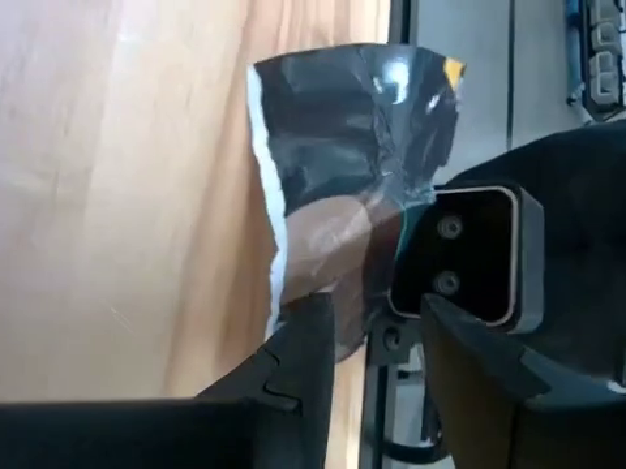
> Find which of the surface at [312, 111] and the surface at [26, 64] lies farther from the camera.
The surface at [312, 111].
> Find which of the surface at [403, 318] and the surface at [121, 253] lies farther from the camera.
The surface at [403, 318].
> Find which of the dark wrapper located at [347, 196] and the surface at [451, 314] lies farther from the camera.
The dark wrapper located at [347, 196].
